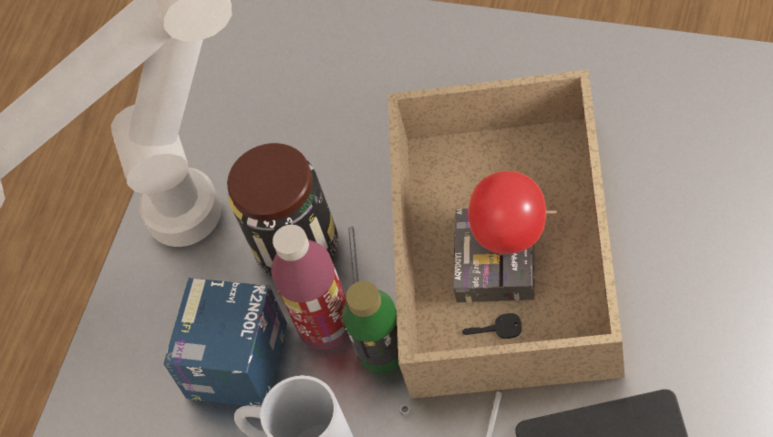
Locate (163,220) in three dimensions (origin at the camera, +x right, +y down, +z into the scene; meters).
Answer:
(-0.225, 0.002, 1.574)

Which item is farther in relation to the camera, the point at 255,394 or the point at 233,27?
the point at 233,27

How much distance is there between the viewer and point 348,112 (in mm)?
1649

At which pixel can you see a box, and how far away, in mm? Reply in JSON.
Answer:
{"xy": [226, 341], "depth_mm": 1439}

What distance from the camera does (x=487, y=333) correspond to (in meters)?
1.486

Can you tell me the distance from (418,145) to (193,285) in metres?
0.289

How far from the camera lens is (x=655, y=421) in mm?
1407

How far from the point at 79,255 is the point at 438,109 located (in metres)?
1.073

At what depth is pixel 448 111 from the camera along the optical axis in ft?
5.167

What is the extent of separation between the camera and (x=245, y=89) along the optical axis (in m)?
1.687

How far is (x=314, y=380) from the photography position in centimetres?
137.5

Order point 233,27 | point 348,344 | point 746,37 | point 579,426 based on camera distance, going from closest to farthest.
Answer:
point 579,426, point 348,344, point 233,27, point 746,37

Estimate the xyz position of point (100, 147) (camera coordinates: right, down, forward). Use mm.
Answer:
(-473, -117, 2587)

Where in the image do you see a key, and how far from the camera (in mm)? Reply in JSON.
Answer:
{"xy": [500, 327], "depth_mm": 1483}

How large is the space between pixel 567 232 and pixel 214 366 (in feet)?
1.213

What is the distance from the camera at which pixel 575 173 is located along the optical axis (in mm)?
1562

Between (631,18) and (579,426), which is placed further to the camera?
(631,18)

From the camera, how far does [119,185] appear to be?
8.337ft

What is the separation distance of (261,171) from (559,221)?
0.982ft
